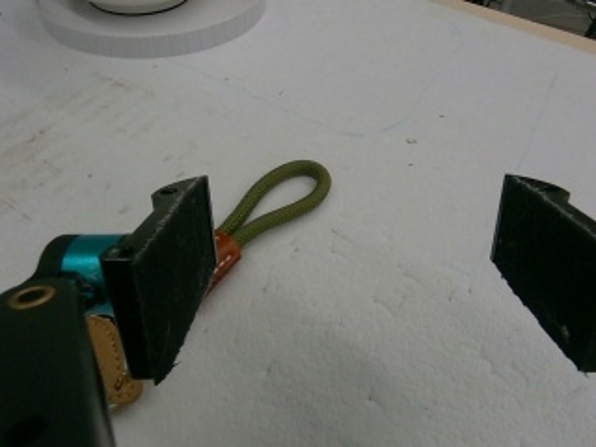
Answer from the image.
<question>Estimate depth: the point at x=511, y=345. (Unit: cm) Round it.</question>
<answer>15 centimeters</answer>
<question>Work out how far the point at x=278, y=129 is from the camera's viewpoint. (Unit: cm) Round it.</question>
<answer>23 centimeters</answer>
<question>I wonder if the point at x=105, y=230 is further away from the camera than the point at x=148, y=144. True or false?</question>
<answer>false</answer>
